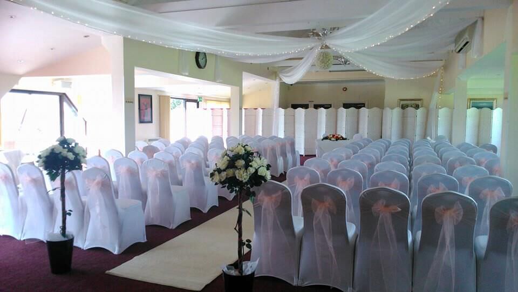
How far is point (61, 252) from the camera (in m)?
3.904
